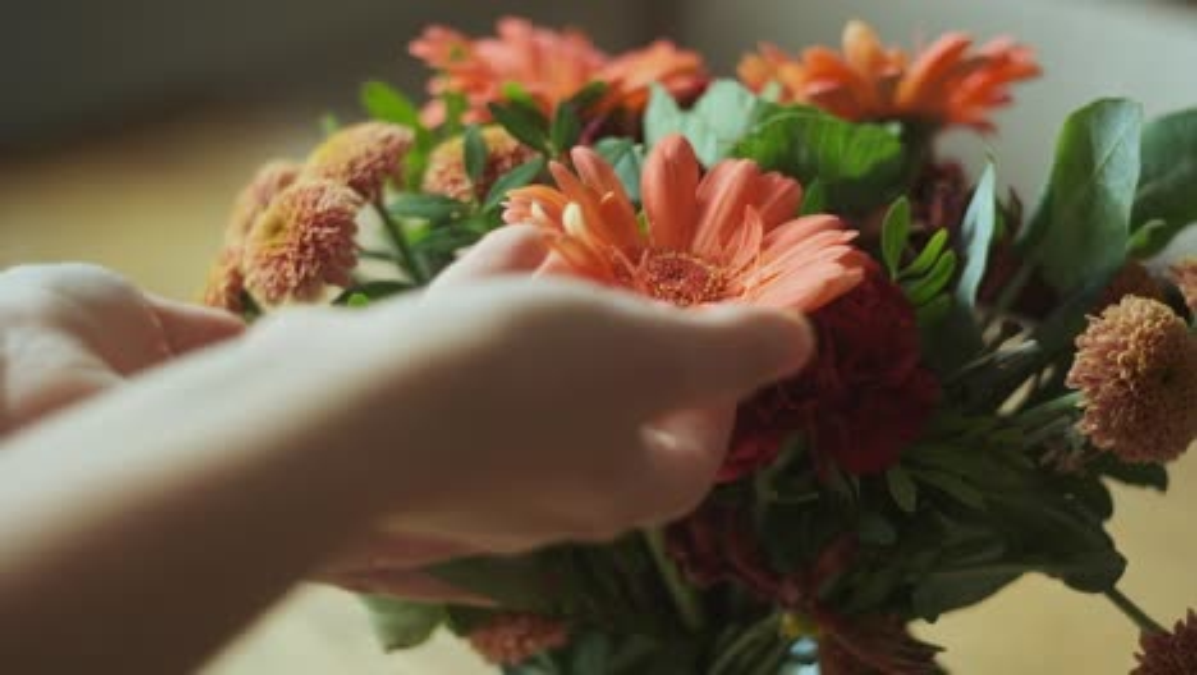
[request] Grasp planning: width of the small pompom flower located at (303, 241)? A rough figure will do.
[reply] 38 millimetres
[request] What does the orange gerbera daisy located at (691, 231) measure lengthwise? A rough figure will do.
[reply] 89 millimetres
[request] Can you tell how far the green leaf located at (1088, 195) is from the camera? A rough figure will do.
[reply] 681 millimetres
